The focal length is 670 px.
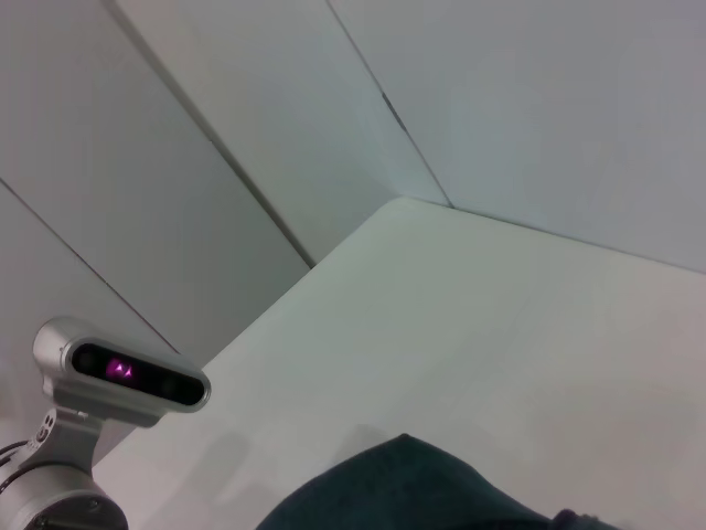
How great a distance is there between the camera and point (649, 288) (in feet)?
1.654

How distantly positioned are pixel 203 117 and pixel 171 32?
1.033 feet

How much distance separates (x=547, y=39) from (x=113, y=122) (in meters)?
1.094

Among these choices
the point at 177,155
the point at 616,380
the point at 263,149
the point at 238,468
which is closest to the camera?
the point at 616,380

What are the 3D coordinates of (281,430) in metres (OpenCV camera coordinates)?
(-0.070, 0.145, 0.600)

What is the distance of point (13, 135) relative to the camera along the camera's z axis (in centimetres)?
128.3

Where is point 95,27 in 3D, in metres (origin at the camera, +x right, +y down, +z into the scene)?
(-0.497, -0.452, 1.267)

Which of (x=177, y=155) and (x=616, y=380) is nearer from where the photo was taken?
(x=616, y=380)

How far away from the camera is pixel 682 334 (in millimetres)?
461

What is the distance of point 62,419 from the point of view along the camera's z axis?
1.316 ft

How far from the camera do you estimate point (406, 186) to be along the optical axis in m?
0.769

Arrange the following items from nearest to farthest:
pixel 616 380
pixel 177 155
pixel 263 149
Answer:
pixel 616 380
pixel 263 149
pixel 177 155

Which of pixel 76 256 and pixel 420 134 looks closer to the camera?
pixel 420 134

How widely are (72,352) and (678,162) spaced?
1.265 feet

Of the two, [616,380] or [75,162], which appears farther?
[75,162]

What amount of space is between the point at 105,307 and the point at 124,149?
34.7 cm

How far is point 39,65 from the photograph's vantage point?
4.127 feet

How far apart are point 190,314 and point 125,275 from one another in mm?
168

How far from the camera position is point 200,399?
1.385 feet

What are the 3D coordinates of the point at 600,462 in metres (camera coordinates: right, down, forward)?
(0.149, 0.121, 0.419)

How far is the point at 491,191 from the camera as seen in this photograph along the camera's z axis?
634 millimetres

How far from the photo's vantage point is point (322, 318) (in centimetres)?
70.2

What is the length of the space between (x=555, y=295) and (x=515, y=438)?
0.455 feet
